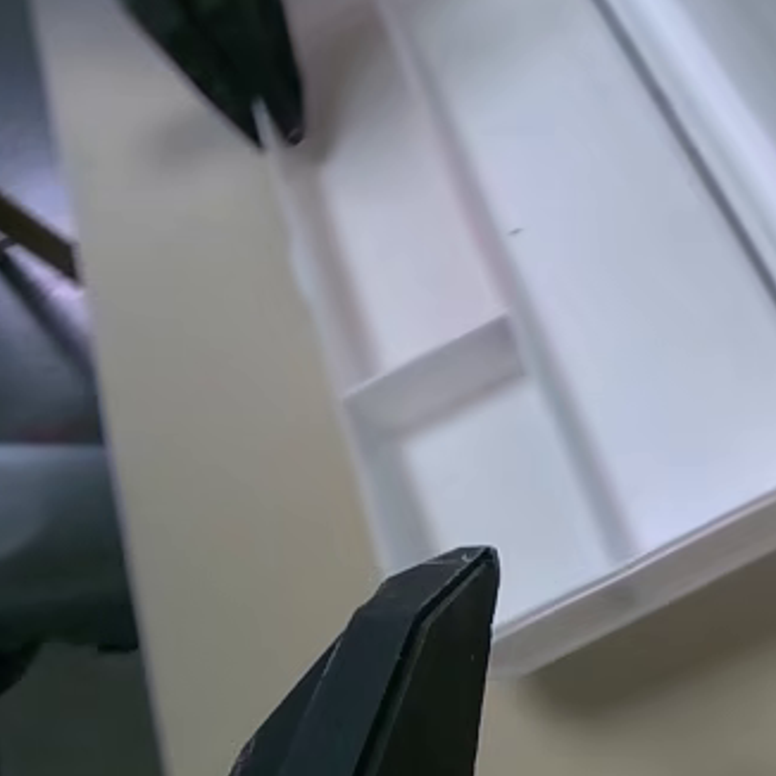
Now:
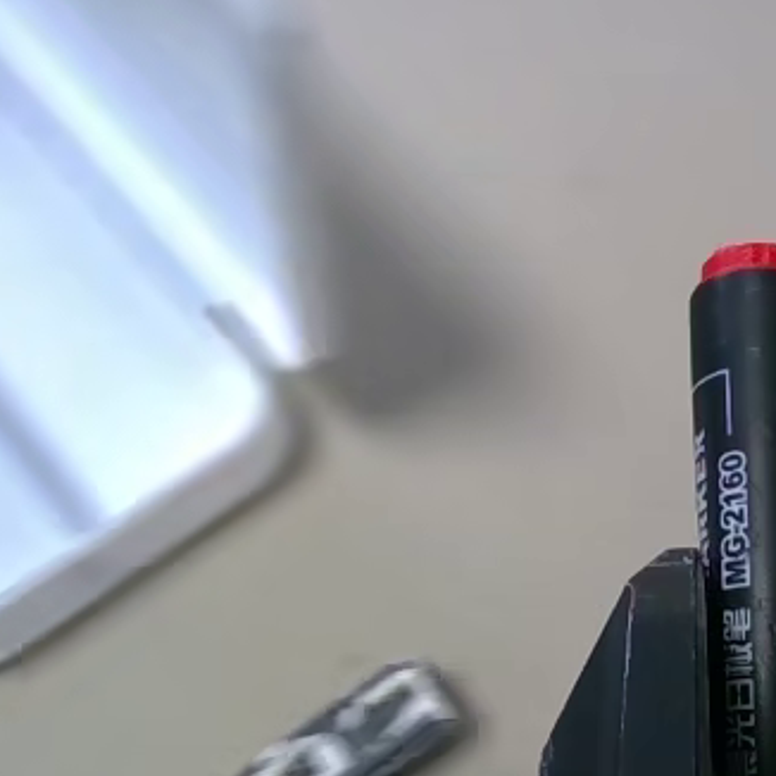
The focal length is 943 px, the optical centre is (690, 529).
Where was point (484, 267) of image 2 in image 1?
out of view
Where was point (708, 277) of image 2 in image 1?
out of view
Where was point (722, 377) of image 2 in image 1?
out of view
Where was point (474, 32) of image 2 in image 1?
out of view
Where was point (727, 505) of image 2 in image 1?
out of view
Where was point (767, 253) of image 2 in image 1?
out of view
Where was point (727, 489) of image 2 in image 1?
out of view
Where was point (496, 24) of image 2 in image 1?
out of view
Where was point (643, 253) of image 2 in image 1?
out of view
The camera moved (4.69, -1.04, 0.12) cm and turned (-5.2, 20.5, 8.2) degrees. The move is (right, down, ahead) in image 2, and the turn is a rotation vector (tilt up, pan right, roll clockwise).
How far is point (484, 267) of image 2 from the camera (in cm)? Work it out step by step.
In image 1: out of view, so can't triangulate
Estimated depth ≈ 22.1 cm
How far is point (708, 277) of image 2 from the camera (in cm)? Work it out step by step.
In image 1: out of view, so can't triangulate
Estimated depth ≈ 12.1 cm
